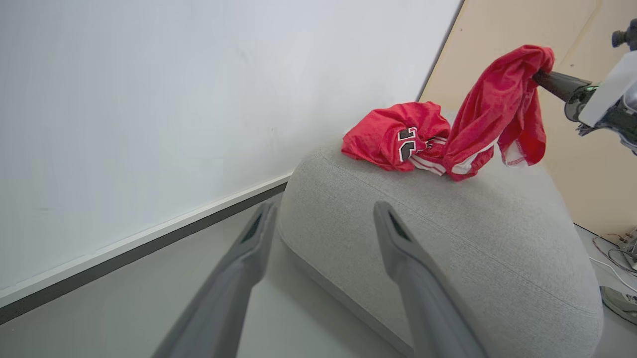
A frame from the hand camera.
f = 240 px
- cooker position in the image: not visible
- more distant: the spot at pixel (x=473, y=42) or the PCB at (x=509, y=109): not in frame
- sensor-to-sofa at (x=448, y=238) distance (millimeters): 360
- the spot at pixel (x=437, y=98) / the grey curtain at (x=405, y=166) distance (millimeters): not in this picture
